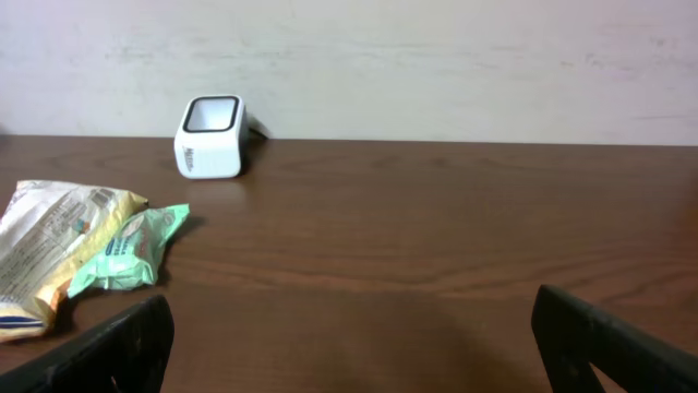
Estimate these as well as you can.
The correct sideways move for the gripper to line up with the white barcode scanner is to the left.
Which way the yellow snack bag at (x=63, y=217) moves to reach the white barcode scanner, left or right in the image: right.
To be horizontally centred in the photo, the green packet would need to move right.
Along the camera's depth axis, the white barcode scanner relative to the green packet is farther.
